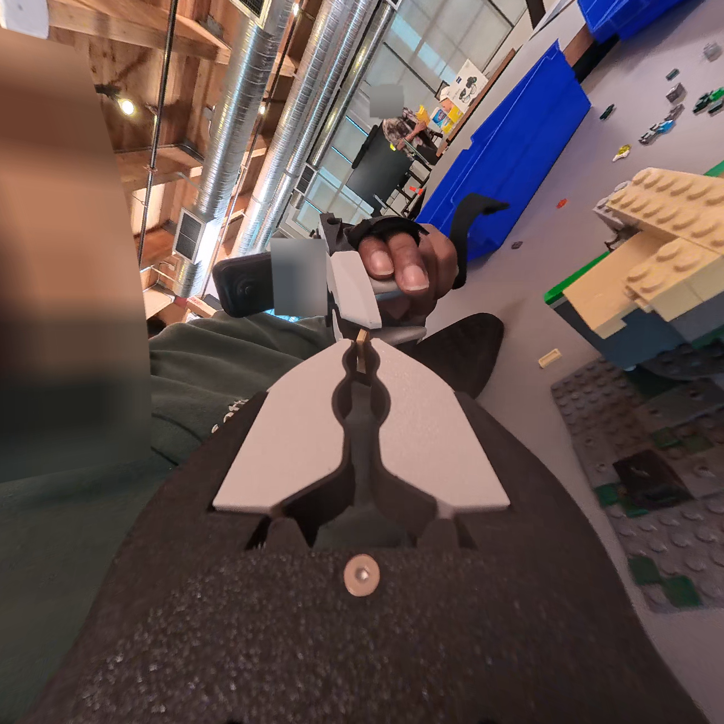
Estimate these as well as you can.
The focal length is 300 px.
Depth to the surface at <249, 108>, please.
A. 213.6 cm
B. 144.0 cm
C. 316.8 cm
C
Not the pixel distance, the real one: how far is the surface at <406, 137> from the surface at <721, 122>?
A. 713.7 cm
B. 441.4 cm
B
does the surface at <528, 47> sit closer to the lens than the surface at <721, 122> does
A. No
B. Yes
A
I want to know how far the surface at <636, 390> is from the camera.
A. 71.3 cm
B. 16.5 cm
C. 34.3 cm
B
Which is the far one, the surface at <279, 108> or the surface at <406, 137>?
A. the surface at <406, 137>
B. the surface at <279, 108>
B
what is distance of the surface at <253, 445> to the camera
A. 11.9 cm
B. 7.7 cm
B
